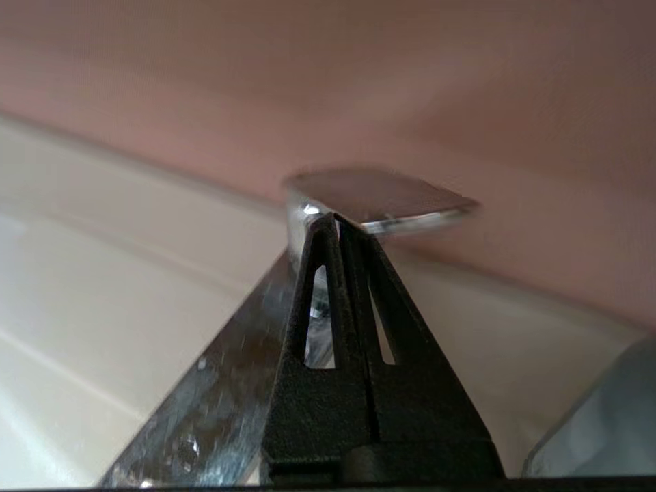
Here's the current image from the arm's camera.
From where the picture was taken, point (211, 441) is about 0.150 metres away.
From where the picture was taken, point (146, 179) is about 0.300 metres away.
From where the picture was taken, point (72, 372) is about 0.281 metres away.
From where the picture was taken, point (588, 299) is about 0.212 metres away.
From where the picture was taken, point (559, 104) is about 0.164 metres away.
